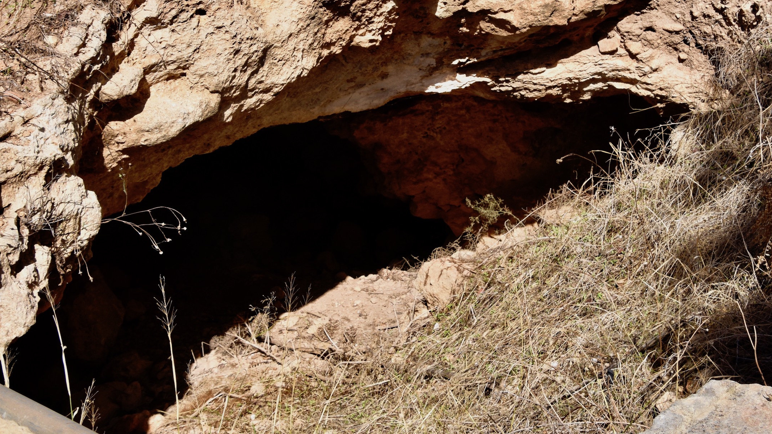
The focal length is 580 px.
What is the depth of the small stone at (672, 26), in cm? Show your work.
Edge pixels: (658, 21), (682, 30)
Real span ~ 14.0 cm
Apparent span = sqrt((682 - 658)**2 + (30 - 21)**2) = 26 px
Distance from the camera = focal length * real span / apparent span = 580 * 14.0 / 26 = 312.3 cm
